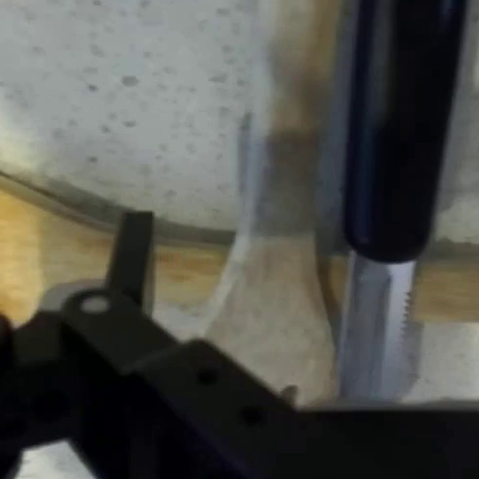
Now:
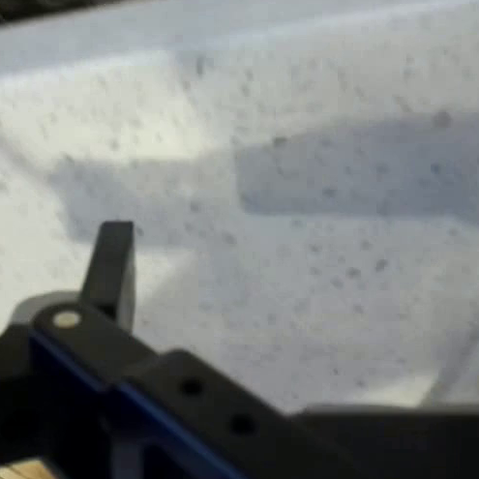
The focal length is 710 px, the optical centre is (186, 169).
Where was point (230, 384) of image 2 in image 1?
on the gripper
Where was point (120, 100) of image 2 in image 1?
out of view
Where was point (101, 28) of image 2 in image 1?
out of view
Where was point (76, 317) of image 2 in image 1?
on the gripper
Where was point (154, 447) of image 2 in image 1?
on the gripper
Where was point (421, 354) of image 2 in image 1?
out of view
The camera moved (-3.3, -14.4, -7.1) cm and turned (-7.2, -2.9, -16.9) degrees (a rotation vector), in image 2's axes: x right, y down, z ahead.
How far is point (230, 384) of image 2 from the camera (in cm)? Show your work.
In image 1: it moves with the camera, so can't triangulate
Estimated depth ≈ 9.3 cm
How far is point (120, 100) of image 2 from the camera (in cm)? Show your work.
In image 1: out of view, so can't triangulate
Estimated depth ≈ 18.1 cm
